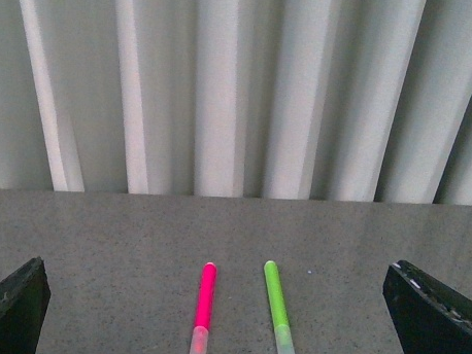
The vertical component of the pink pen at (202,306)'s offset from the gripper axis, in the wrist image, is twenty-six centimetres down.
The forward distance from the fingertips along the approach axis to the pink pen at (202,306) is twenty-three centimetres.
